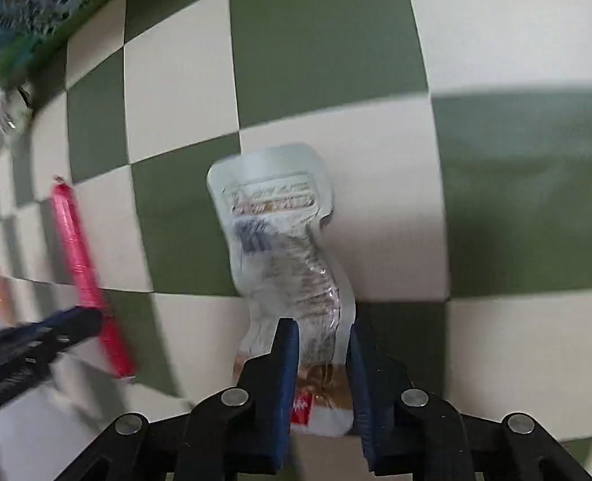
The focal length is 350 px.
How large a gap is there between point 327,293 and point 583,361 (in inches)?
4.45

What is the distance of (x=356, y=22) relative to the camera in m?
0.117

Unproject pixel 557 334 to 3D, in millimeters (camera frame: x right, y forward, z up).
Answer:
(101, 105, -37)

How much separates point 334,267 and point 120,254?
15.0 cm

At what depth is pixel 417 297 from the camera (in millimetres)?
131

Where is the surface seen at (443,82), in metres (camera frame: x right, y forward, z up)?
(0.052, 0.109, 0.057)

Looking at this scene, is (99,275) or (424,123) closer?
(424,123)

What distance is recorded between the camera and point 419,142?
11.8 cm

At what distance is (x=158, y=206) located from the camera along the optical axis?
0.183 m

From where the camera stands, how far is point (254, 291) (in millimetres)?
146

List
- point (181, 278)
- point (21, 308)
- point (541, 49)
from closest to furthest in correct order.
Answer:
point (541, 49)
point (181, 278)
point (21, 308)

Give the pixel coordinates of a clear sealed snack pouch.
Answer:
(288, 264)

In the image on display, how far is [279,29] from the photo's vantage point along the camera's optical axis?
0.132m

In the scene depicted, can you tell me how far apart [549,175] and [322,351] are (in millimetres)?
106

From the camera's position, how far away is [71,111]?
21.0 cm

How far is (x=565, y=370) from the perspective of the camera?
0.105m

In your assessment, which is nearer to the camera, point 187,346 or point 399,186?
point 399,186

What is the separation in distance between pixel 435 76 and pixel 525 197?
54mm
